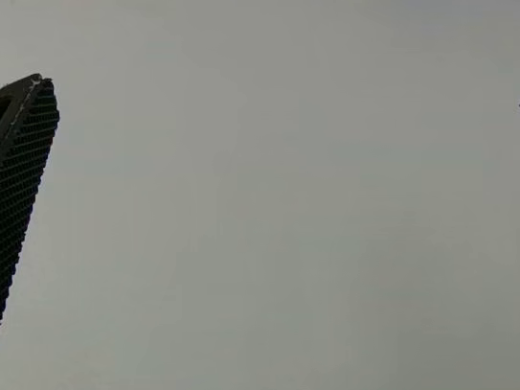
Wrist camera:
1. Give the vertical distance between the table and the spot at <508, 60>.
approximately 0 mm
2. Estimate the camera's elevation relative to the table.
approximately 216 mm
